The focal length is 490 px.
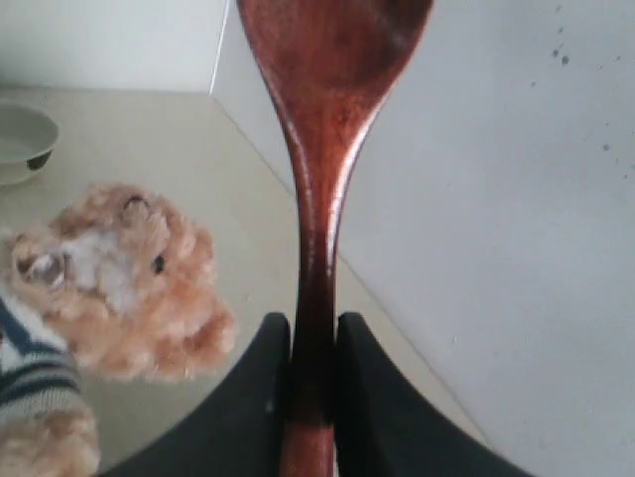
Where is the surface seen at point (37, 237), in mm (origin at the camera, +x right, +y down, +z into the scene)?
(-146, 10, 258)

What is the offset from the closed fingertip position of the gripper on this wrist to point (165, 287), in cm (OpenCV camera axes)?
(-8.0, 0.5, 14.1)

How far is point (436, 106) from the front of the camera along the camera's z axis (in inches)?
17.72

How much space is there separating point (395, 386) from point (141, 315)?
20.6 cm

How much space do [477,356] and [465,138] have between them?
0.201 metres

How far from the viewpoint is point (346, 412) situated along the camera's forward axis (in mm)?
94

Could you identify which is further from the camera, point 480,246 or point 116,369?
point 480,246

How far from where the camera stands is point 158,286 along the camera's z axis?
0.258 meters

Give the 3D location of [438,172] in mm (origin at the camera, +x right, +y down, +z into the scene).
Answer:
(114, -43, 459)

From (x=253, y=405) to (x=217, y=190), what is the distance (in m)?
0.579

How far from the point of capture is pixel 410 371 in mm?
491

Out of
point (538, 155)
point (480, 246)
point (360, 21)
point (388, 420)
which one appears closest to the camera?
point (388, 420)

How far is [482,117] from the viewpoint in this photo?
0.413 m

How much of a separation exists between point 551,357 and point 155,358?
30.6 centimetres

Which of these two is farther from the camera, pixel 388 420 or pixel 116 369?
pixel 116 369

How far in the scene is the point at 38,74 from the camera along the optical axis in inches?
27.82

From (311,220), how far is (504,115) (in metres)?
0.343

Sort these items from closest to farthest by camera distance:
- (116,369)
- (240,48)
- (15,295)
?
(15,295) → (116,369) → (240,48)

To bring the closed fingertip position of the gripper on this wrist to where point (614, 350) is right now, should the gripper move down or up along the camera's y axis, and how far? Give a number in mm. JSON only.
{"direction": "down", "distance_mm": 63}

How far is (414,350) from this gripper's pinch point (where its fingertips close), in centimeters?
42.2

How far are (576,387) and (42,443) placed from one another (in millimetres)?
365

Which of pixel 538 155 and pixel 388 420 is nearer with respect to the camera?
pixel 388 420

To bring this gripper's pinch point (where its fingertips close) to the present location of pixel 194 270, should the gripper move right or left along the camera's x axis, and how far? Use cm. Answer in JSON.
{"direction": "left", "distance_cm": 6.7}

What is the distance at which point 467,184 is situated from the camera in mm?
434

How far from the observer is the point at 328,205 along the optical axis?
0.101 meters

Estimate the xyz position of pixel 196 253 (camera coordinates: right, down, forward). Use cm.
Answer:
(-6.8, 2.1, 28.0)

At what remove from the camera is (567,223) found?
0.369 meters
